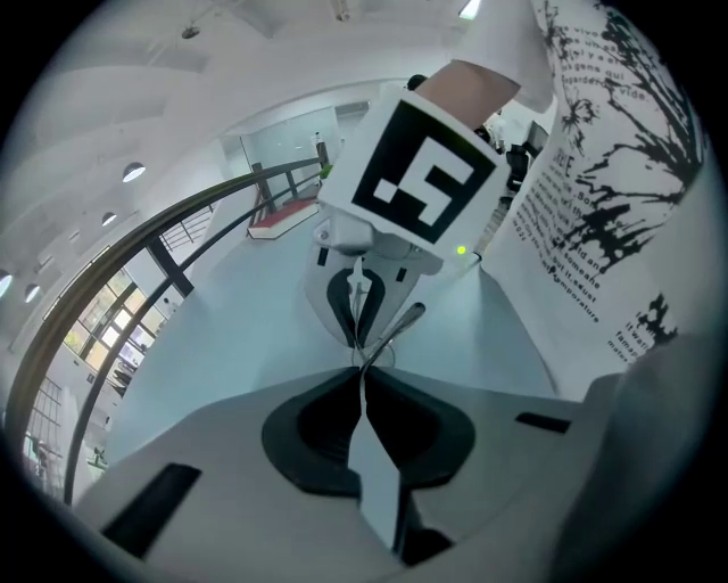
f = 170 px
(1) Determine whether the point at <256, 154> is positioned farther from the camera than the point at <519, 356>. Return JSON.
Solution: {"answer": true}
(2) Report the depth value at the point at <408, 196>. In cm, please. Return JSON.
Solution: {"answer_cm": 8}
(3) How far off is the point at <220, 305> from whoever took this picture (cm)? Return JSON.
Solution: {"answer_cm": 35}
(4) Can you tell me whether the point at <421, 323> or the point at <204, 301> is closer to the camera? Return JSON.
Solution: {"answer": "point at <421, 323>"}
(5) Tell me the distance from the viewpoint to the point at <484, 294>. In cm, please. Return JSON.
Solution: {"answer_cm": 27}
